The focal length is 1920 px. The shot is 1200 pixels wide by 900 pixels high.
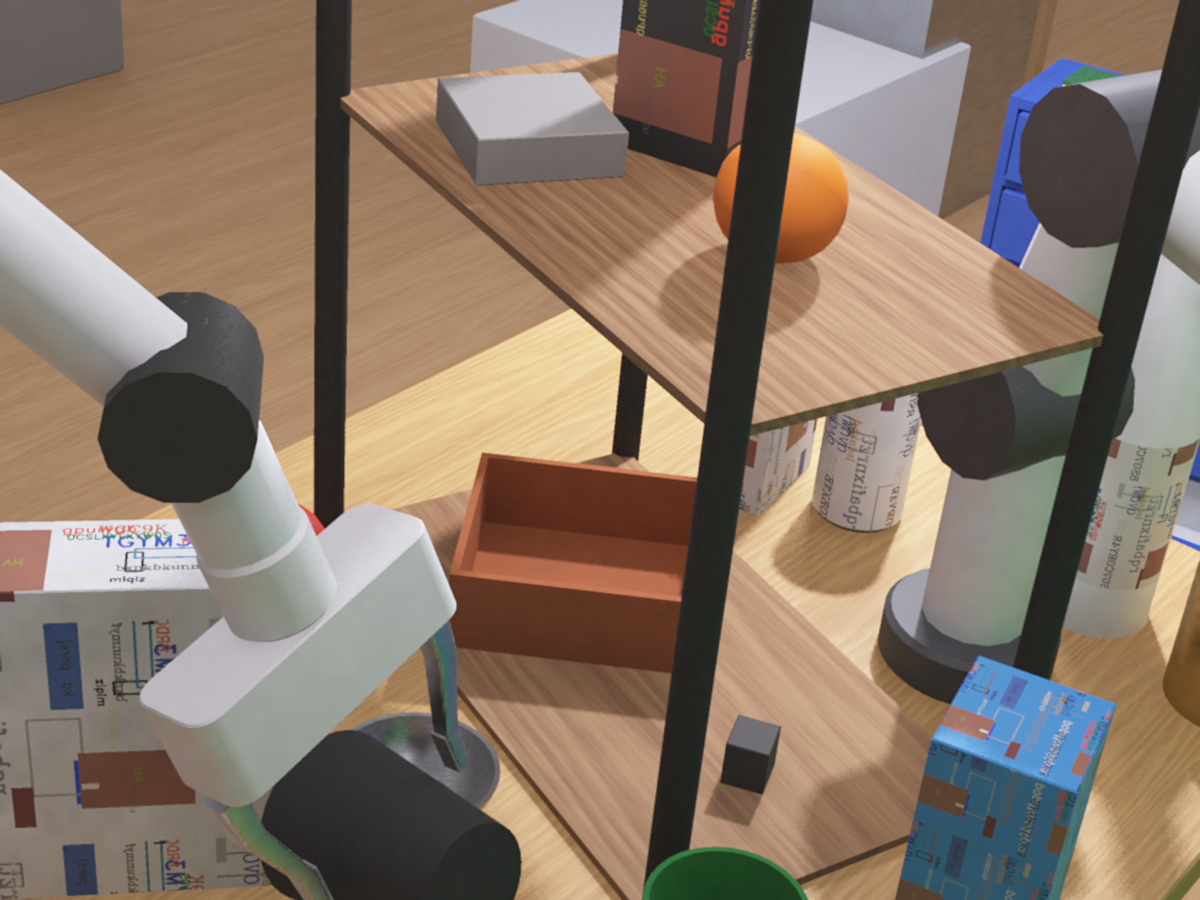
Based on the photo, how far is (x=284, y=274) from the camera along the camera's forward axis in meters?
2.93

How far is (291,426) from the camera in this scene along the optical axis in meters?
2.56

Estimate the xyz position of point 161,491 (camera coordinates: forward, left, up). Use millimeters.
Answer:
(736, 168, -16)

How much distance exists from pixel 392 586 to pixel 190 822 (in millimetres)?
252

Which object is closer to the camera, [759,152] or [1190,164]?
[759,152]

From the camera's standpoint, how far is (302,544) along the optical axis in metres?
0.78

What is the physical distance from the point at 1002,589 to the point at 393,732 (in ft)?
1.25

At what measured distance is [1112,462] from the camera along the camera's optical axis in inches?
47.94

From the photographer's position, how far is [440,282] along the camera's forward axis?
2.95 m

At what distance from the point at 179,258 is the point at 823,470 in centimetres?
180.7

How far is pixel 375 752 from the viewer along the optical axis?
0.91 metres

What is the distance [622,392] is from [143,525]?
50.1 centimetres

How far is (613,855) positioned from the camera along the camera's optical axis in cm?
106.2

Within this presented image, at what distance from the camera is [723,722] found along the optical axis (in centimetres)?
116.6

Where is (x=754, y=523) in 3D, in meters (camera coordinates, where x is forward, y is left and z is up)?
(1.365, -0.110, -0.052)

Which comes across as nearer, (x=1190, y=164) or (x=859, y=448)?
(x=1190, y=164)

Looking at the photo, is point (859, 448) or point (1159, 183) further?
point (859, 448)
